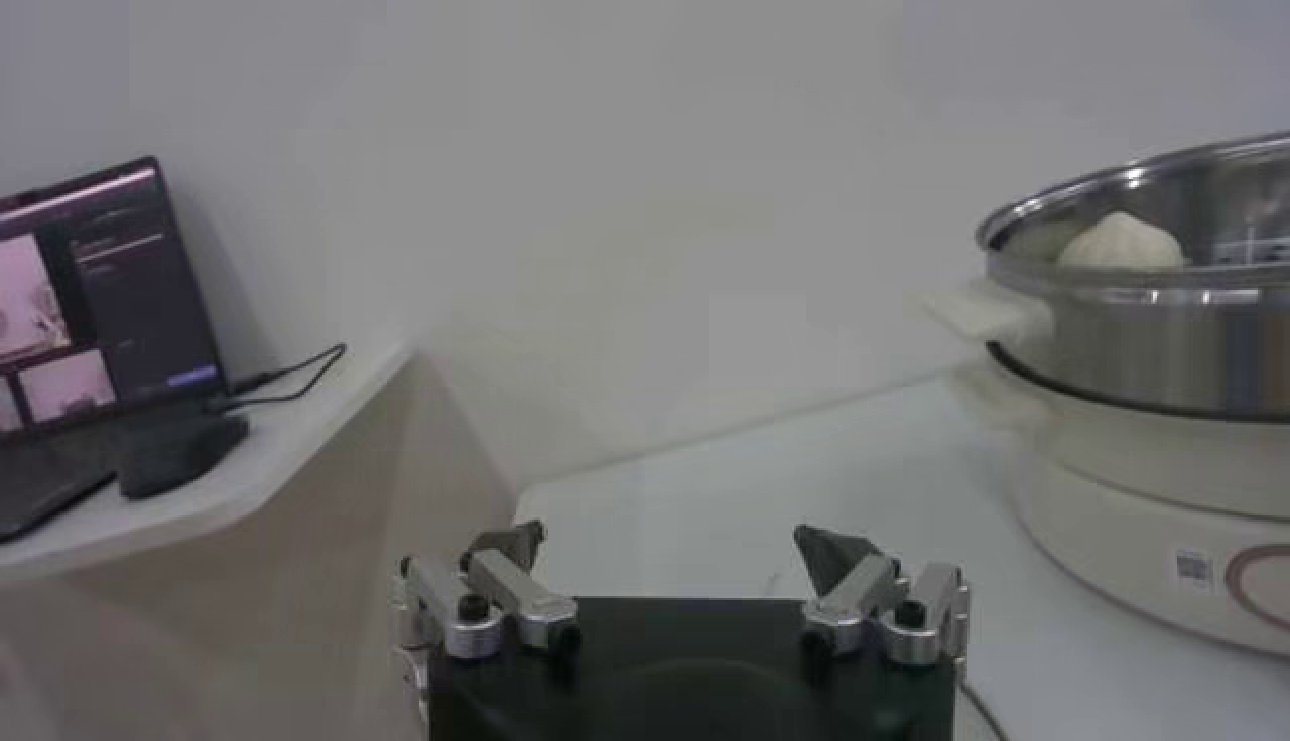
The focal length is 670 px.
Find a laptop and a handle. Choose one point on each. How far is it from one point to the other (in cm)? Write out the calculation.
Laptop: at (109, 359), depth ≈ 67.8 cm
Handle: at (982, 309), depth ≈ 39.3 cm
Offset across the image ≈ 75.6 cm
Depth offset = 67.8 - 39.3 = 28.5 cm
Distance = √(offset across the image² + depth offset²) = √(75.6² + 28.5²) = 80.8 cm
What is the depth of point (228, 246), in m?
0.697
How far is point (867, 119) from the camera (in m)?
0.656
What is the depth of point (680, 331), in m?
0.725
